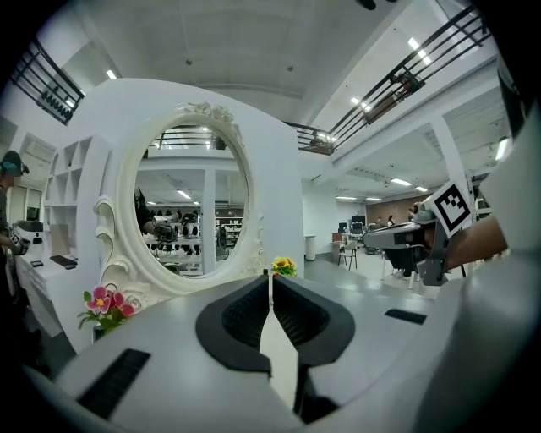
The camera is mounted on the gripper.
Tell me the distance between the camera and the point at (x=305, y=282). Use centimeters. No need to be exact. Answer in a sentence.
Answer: The camera is 9 centimeters from the point at (x=305, y=282).
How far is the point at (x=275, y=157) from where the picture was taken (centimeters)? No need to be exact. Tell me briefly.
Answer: Around 96 centimeters.
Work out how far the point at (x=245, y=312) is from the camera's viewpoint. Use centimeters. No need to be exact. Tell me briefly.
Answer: Approximately 7 centimeters.
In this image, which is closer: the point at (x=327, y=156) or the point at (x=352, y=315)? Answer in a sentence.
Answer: The point at (x=352, y=315) is closest.
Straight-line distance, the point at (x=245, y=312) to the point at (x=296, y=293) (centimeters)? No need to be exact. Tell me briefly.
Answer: Around 4 centimeters, point to point.
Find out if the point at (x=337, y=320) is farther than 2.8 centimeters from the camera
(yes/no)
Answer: Yes.
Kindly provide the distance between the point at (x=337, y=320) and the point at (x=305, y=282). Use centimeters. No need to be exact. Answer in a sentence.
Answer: My estimate is 5 centimeters.
